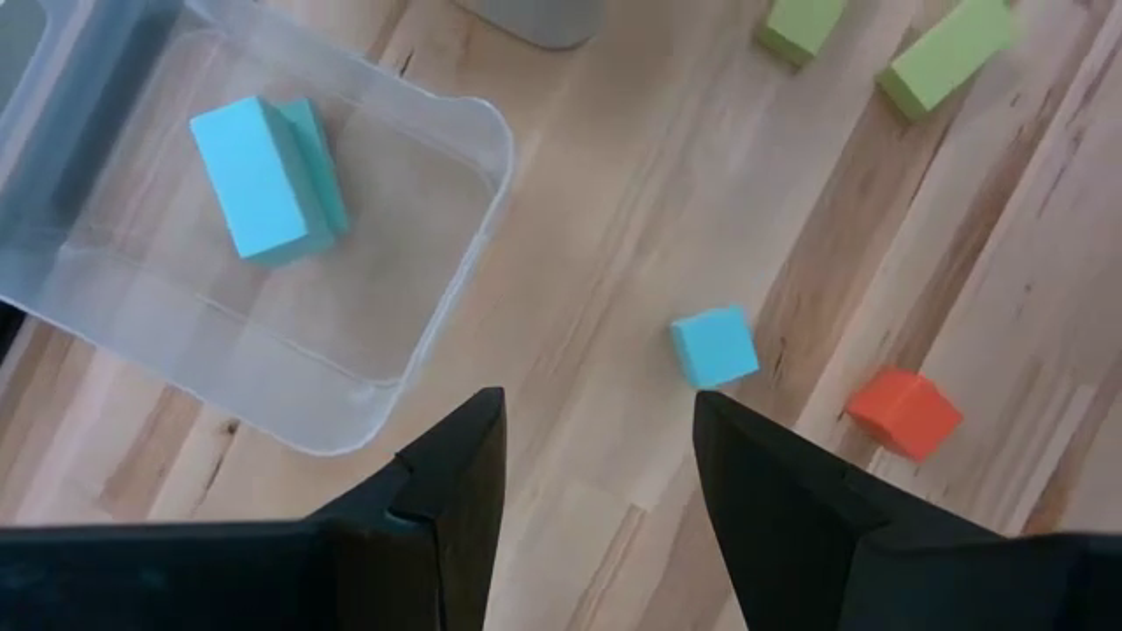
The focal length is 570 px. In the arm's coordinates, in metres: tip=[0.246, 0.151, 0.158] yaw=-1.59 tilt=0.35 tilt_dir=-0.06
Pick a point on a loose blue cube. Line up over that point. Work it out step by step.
Loose blue cube: at (714, 344)
Going straight down, the gripper lands at: (582, 360)
Offset right in the image ≈ 0.057 m
Offset up in the image ≈ 0.009 m
Image right, in the arm's axes = (cos(yaw), sin(yaw)) = (cos(-1.59), sin(-1.59)) = (-0.019, -1.000)
Image up, in the arm's axes = (-sin(yaw), cos(yaw)) = (1.000, -0.019)
Move = offset right · image right + offset up · image up = 0.057 · (-0.019, -1.000) + 0.009 · (1.000, -0.019) = (0.008, -0.057) m
Goal = tip + move = (0.246, 0.151) + (0.008, -0.057) = (0.254, 0.094) m
Length of the move = √(0.008² + (-0.057)²) = 0.058 m
Lined up already (within 0.02 m)? 0.058 ≥ 0.02, so no
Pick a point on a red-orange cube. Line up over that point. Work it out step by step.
Red-orange cube: at (903, 412)
Going straight down, the gripper lands at: (582, 360)
Offset right in the image ≈ 0.143 m
Offset up in the image ≈ -0.023 m
Image right, in the arm's axes = (cos(yaw), sin(yaw)) = (cos(-1.59), sin(-1.59)) = (-0.019, -1.000)
Image up, in the arm's axes = (-sin(yaw), cos(yaw)) = (1.000, -0.019)
Move = offset right · image right + offset up · image up = 0.143 · (-0.019, -1.000) + (-0.023) · (1.000, -0.019) = (-0.026, -0.143) m
Goal = tip + move = (0.246, 0.151) + (-0.026, -0.143) = (0.220, 0.008) m
Length of the move = √((-0.026)² + (-0.143)²) = 0.145 m
Lined up already (within 0.02 m)? 0.145 ≥ 0.02, so no
